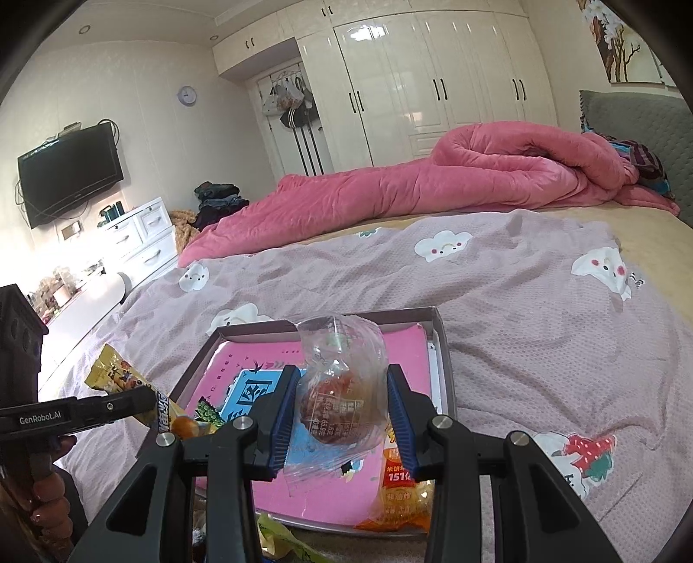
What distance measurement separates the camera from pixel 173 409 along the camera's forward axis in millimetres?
160

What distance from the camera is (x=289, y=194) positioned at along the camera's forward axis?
34.57 inches

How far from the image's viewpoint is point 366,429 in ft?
0.313

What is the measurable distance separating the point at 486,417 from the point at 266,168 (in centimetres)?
347.8

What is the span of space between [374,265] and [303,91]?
321.0 centimetres

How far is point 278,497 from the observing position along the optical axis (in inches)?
6.65

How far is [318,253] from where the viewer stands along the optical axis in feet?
1.662

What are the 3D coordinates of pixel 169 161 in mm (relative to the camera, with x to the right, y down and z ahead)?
(-1443, -1173, 1628)

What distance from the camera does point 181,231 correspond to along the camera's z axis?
147.7 cm

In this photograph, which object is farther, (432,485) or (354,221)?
(354,221)

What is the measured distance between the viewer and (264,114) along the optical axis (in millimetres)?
2645

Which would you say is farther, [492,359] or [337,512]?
[492,359]

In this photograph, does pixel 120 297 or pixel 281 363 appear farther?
pixel 120 297

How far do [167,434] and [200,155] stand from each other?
2.694 meters

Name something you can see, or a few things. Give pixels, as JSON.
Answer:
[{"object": "clear crinkled plastic wrapper", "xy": [342, 381]}]

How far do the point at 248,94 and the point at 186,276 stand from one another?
3320 mm

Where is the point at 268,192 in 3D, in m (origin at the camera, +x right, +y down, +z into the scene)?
(-0.930, -1.370, 3.023)

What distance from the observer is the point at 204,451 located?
6.5cm
